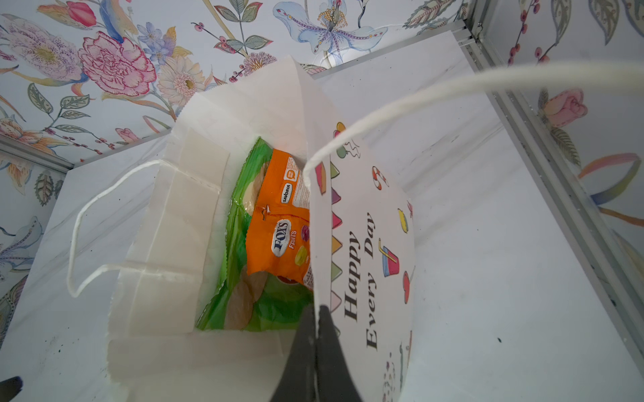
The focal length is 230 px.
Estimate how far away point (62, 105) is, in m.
0.549
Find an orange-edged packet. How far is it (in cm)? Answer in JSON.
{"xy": [278, 254], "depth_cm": 19.8}
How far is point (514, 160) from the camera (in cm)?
33.4
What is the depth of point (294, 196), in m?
0.248
